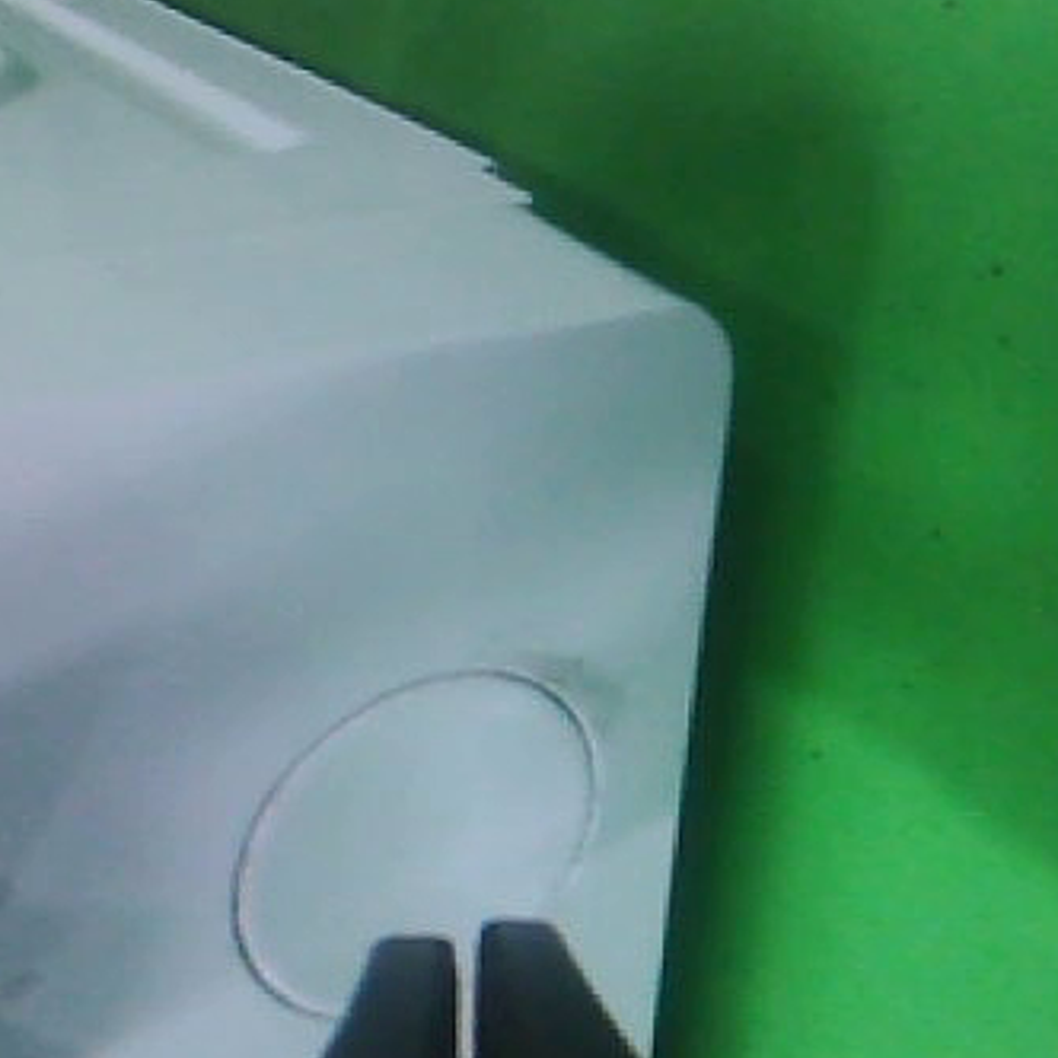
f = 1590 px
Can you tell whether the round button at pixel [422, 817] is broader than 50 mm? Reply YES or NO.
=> NO
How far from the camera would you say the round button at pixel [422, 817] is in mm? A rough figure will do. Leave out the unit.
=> 134
